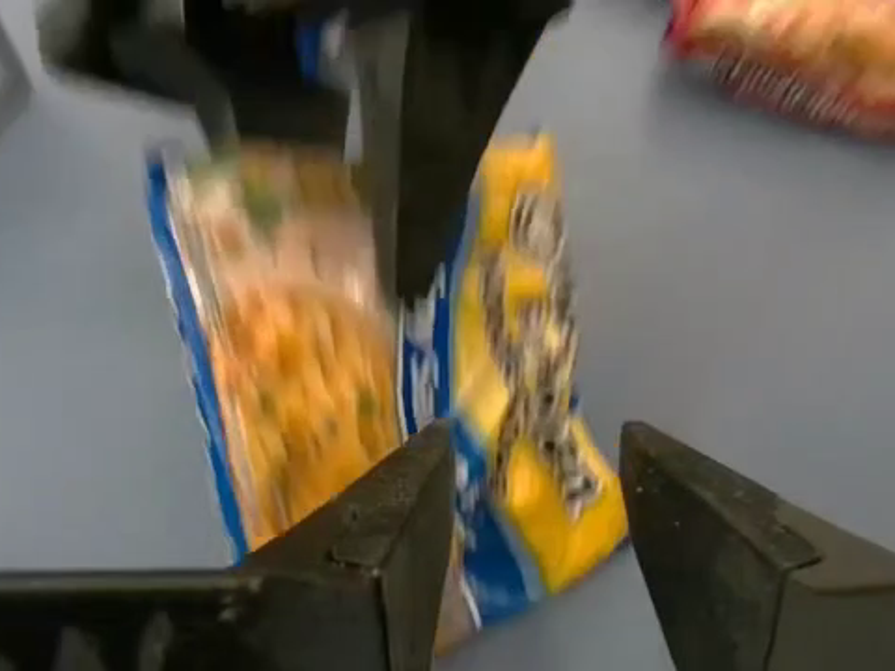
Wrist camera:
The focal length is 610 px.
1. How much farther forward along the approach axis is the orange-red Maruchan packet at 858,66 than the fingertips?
187 mm
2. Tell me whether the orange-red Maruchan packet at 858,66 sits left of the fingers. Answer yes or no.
no
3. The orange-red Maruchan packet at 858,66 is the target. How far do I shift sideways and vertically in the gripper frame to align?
right by 151 mm, up by 79 mm
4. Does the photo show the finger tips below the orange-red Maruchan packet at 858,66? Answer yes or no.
yes
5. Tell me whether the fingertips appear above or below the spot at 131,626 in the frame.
above
